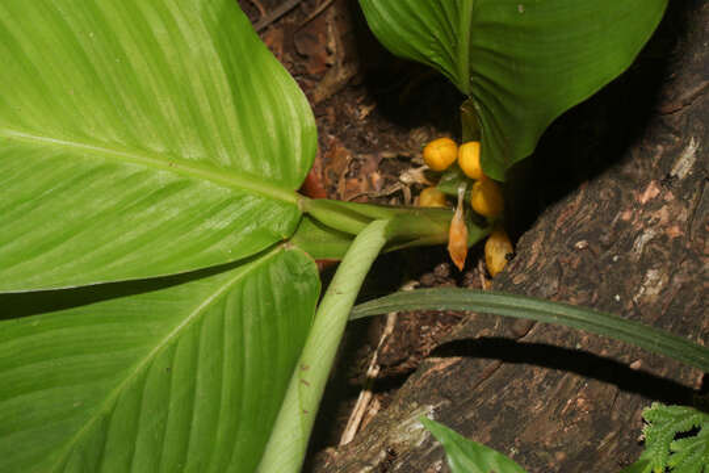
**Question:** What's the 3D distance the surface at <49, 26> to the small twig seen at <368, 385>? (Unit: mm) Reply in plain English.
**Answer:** Roughly 156 mm in a straight line.

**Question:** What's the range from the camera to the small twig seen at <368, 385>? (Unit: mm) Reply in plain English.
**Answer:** Approximately 309 mm.

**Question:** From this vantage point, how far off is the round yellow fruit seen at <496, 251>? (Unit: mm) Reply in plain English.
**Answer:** The round yellow fruit seen at <496, 251> sits about 288 mm away.

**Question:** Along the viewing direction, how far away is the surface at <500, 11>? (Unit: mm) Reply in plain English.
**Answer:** Roughly 222 mm.

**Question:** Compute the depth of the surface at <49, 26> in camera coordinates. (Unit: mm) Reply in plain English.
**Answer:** Its depth is about 242 mm.

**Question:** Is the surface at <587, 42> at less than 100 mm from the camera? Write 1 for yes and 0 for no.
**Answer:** 0

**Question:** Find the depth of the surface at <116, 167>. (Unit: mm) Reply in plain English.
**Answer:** Close to 250 mm.

